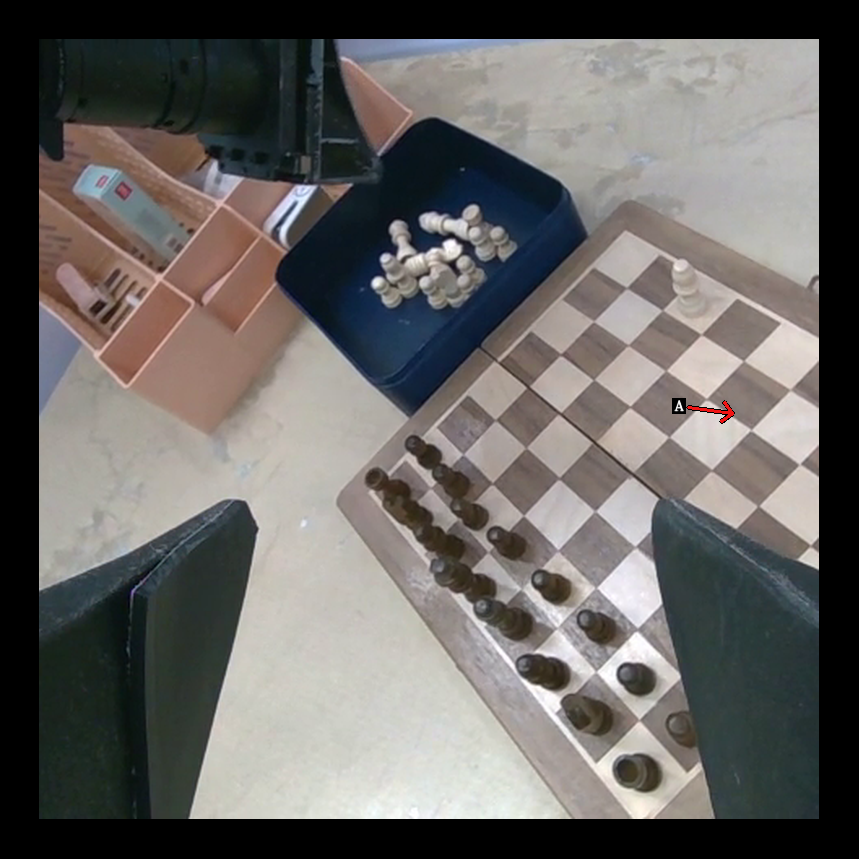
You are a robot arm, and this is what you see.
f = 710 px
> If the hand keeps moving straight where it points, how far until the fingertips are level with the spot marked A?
168 mm.
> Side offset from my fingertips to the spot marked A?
From here, 150 mm to the right.
